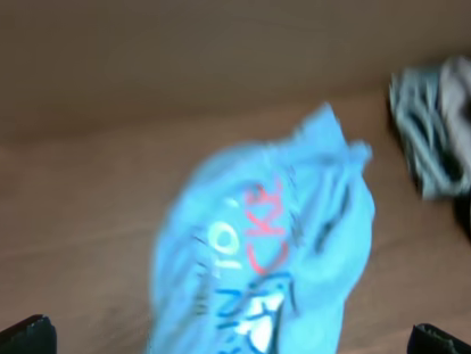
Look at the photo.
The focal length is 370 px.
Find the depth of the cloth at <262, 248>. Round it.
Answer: I'd estimate 0.47m.
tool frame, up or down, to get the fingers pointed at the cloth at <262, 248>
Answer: Move the gripper down.
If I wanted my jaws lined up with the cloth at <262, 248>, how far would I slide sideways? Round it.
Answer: 0.03m right, roughly.
